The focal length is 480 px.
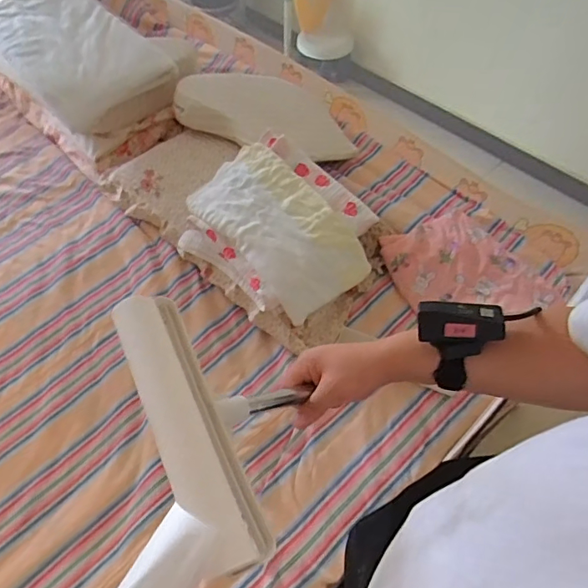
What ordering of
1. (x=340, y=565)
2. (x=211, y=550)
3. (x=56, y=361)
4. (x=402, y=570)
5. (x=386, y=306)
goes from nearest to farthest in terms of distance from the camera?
(x=211, y=550) < (x=402, y=570) < (x=340, y=565) < (x=56, y=361) < (x=386, y=306)

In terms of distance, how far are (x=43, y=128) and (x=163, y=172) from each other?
0.53 meters

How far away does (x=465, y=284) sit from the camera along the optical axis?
113.3 centimetres

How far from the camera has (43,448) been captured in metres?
0.91

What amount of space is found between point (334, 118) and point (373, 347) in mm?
1088

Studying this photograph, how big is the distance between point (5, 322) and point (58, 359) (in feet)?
0.49

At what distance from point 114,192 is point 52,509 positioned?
801 mm

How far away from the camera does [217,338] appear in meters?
1.06

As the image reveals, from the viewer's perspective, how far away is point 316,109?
1.42 m

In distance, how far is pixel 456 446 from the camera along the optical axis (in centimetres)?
93.0

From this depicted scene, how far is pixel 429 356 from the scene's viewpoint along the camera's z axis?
0.47 m

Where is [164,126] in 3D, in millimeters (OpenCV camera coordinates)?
(-379, -478, 1395)

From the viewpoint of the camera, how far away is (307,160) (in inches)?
47.67

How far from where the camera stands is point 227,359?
3.392ft

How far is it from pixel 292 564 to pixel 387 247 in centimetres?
70.9

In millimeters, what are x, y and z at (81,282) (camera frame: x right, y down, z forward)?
(-519, -26, 1132)

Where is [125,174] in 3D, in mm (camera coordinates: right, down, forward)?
(-447, -311, 1258)

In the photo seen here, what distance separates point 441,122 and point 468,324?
2.42m

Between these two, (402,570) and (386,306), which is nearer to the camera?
(402,570)

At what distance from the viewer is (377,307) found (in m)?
1.11

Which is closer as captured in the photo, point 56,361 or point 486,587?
point 486,587

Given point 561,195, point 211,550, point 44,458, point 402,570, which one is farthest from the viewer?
point 561,195

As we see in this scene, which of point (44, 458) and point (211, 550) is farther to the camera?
point (44, 458)
